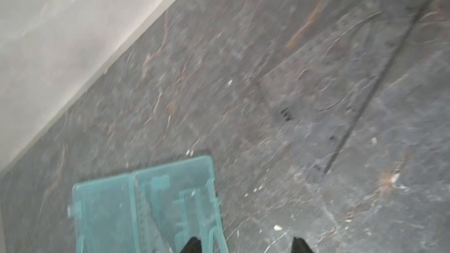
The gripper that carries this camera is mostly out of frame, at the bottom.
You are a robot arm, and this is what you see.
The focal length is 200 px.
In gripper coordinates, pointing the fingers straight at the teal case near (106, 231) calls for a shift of 25 cm to the left and 21 cm down.
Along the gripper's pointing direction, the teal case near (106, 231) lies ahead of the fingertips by 17 cm.
